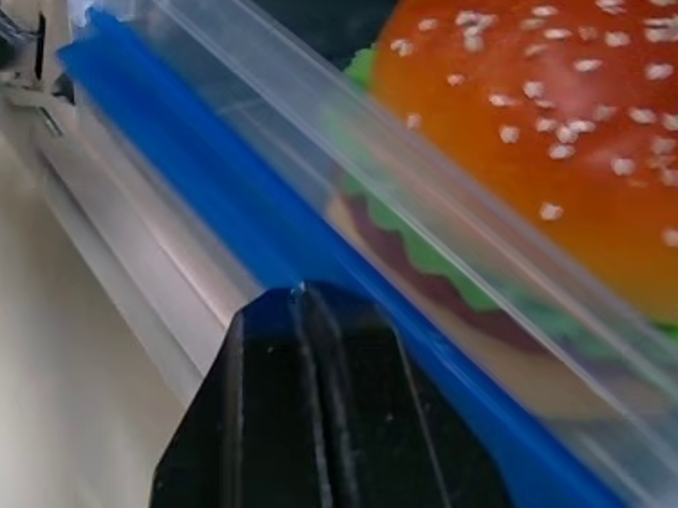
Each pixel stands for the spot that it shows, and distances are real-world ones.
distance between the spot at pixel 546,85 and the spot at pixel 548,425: 6 cm.
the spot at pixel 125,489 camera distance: 17 cm.
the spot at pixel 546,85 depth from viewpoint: 12 cm.
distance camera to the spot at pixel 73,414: 18 cm.
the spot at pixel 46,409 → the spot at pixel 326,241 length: 11 cm.
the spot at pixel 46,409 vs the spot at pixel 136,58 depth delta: 4 cm.
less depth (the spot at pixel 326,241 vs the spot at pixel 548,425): The spot at pixel 548,425.
